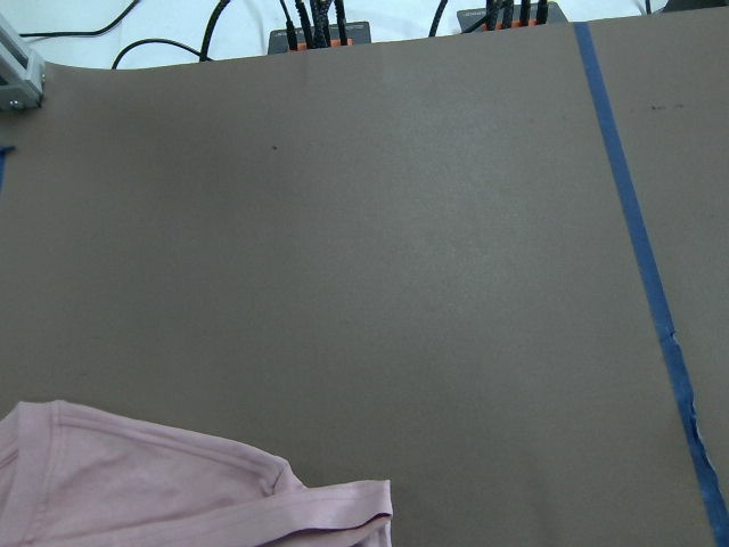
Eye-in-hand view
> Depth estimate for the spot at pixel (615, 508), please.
0.259 metres.
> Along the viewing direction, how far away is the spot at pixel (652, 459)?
0.266 metres.
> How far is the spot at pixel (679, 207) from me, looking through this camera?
0.315 metres.
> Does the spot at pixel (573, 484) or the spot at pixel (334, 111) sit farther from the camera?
The spot at pixel (334, 111).
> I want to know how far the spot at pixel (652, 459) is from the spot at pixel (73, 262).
0.343 metres.
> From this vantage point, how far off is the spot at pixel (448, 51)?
0.366 metres.
